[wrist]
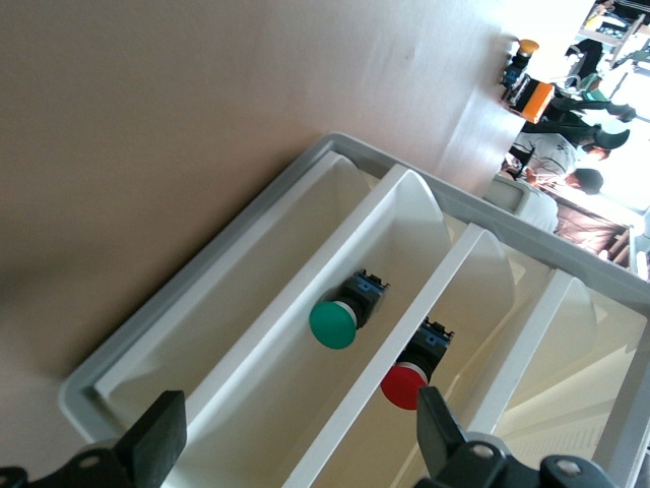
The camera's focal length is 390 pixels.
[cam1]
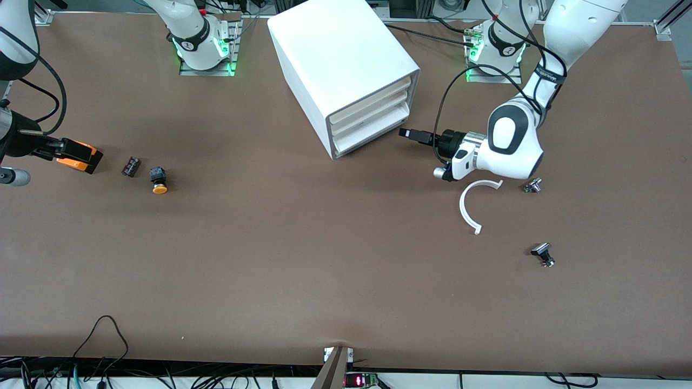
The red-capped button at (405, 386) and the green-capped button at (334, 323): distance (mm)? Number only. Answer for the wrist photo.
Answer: 68
